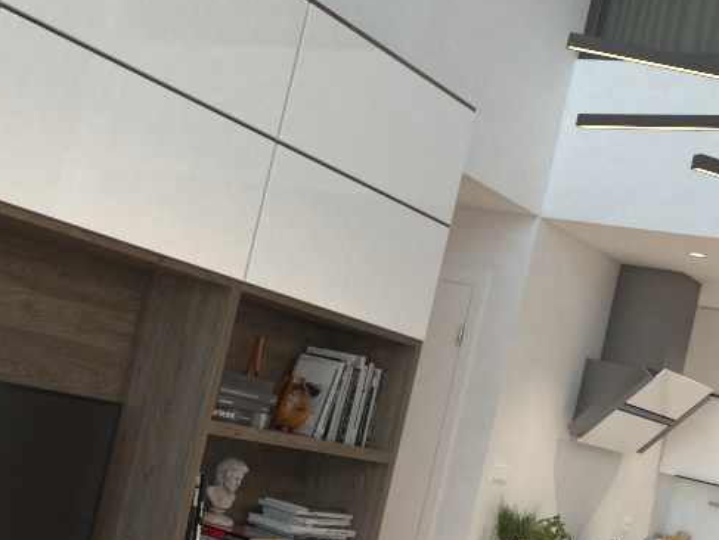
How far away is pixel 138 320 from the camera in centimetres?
362

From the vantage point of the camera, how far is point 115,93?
9.83 ft

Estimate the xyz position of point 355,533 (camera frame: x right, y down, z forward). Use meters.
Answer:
(-0.01, 0.86, 4.26)

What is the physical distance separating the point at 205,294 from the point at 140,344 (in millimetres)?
253

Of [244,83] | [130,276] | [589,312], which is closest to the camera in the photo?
[244,83]

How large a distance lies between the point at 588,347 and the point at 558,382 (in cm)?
31

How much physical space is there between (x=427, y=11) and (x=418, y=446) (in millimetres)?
1978

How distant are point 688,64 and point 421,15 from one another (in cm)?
229

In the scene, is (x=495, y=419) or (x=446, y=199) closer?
(x=446, y=199)

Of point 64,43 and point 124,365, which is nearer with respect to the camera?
point 64,43

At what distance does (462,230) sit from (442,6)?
1327mm

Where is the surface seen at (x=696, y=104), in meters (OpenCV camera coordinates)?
(1.35, -0.67, 5.39)

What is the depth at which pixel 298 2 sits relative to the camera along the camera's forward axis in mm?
3515

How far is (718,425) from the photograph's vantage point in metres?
7.16

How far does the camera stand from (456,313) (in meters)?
5.76

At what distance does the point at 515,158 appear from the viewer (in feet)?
17.7

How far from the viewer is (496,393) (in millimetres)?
5582

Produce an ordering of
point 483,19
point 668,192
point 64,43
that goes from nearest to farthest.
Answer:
point 64,43 < point 483,19 < point 668,192

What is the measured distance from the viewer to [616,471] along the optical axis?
6.78m

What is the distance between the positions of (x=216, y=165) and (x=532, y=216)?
2595 millimetres

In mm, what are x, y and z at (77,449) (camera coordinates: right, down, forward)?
(-723, 460, 3313)

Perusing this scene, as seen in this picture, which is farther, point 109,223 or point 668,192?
point 668,192

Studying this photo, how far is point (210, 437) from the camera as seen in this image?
397 centimetres
